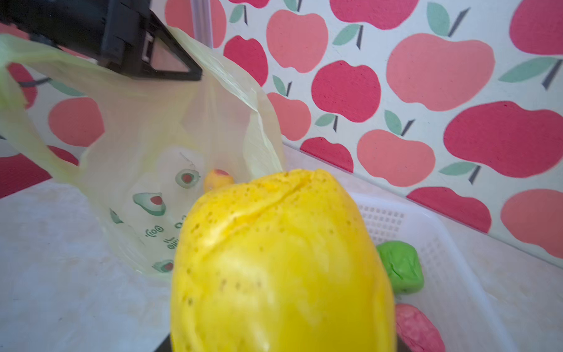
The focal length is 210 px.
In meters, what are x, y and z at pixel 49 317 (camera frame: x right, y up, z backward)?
(-0.313, -0.178, -0.285)

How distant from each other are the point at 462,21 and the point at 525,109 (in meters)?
0.196

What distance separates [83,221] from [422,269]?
23.45 inches

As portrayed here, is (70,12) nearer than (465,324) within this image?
Yes

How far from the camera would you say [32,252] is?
343 millimetres

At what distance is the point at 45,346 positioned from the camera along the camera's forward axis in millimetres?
263

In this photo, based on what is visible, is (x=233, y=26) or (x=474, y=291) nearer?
(x=474, y=291)

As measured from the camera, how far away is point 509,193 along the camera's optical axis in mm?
460

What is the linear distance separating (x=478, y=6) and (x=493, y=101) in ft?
0.548

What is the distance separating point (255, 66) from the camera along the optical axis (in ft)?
2.157

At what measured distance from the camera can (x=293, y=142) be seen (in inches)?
27.72

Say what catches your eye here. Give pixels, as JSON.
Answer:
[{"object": "large dimpled yellow toy fruit", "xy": [279, 268]}]

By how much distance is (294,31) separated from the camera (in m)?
0.550

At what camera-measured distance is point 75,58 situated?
177 millimetres

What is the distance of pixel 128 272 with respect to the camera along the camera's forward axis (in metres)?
0.337

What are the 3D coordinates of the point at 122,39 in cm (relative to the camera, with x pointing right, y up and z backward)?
(-14.1, 11.3, -18.2)

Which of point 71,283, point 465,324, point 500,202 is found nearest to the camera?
point 465,324

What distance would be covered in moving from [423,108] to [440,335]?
0.414 m
